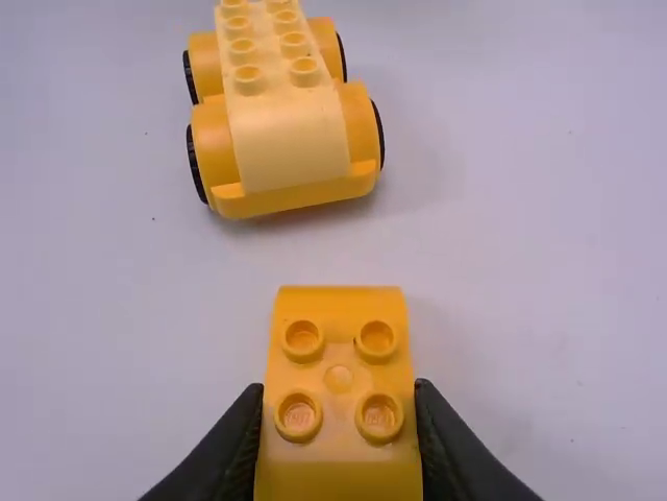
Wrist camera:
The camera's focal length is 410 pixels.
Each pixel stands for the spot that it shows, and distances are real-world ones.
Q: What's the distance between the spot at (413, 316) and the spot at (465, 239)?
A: 35 millimetres or so.
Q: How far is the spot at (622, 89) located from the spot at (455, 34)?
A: Estimated: 85 millimetres.
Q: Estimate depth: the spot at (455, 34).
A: The camera is 217 millimetres from the spot at (455, 34).
